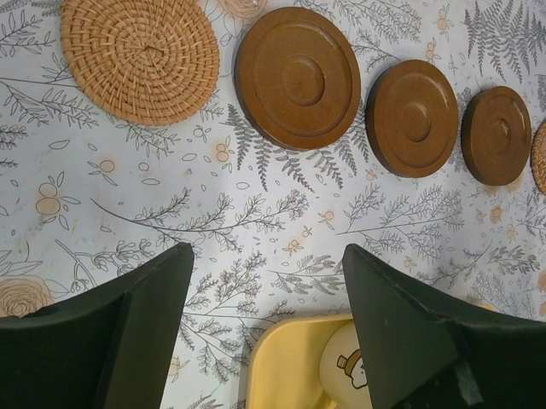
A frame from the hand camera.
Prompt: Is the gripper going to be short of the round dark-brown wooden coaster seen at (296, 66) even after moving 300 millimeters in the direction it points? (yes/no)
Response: No.

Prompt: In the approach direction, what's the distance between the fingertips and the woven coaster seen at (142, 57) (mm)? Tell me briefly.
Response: 132 millimeters.

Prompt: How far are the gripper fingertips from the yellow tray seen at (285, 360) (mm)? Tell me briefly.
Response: Close to 168 millimeters.

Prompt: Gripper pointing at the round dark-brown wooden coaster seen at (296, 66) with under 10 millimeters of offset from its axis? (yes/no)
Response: No.

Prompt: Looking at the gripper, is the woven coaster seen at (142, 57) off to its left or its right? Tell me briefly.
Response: Left, as far as I can tell.

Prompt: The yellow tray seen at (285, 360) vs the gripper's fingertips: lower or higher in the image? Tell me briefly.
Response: The yellow tray seen at (285, 360) is lower in the image.

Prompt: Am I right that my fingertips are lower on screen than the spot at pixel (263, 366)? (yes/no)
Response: No.

